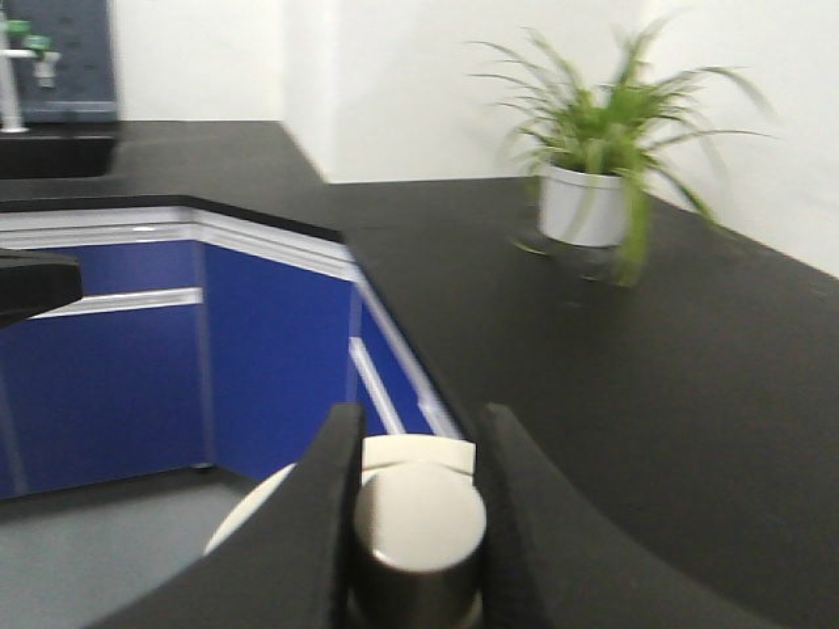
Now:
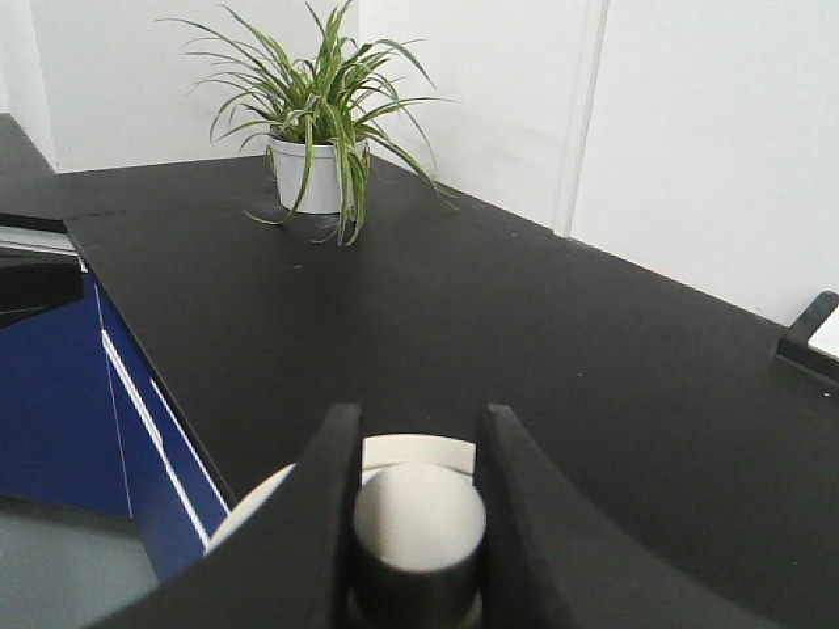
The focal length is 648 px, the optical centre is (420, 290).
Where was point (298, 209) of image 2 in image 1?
[565, 239]
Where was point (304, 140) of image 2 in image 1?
[585, 169]
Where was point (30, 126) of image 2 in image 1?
[306, 135]
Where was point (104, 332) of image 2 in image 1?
[355, 338]
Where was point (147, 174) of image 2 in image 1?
[410, 190]
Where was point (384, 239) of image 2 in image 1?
[665, 284]
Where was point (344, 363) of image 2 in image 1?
[651, 433]
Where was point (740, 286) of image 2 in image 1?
out of view
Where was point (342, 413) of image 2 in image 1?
on the gripper
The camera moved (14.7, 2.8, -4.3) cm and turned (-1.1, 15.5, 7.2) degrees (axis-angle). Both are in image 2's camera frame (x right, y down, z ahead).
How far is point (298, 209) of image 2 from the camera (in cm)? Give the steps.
Match in image 1: (565, 239)
Lens distortion: small
With the camera's turn undone = (565, 239) rotated by (1.1, -15.5, -7.2) degrees = (380, 221)
Shift in x = 380 − 298 = 82 px
Pixels from centre = 380 − 420 = -40 px
Depth = (focal length × move right − pixels from centre × move ahead) / shift = (648 × 14.7 − (-40) × (-4.3)) / 82 = (9525.6 − 172) / 82 = 9353.6 / 82 = 114.1 cm
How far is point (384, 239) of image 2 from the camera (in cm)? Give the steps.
Match in image 1: (665, 284)
Lens distortion: small
With the camera's turn undone = (665, 284) rotated by (1.1, -15.5, -7.2) degrees = (476, 254)
Shift in x = 476 − 384 = 92 px
Pixels from centre = 476 − 420 = 56 px
Depth = (focal length × move right − pixels from centre × move ahead) / shift = (648 × 14.7 − 56 × (-4.3)) / 92 = (9525.6 − (-240.8)) / 92 = 9766.4 / 92 = 106.2 cm
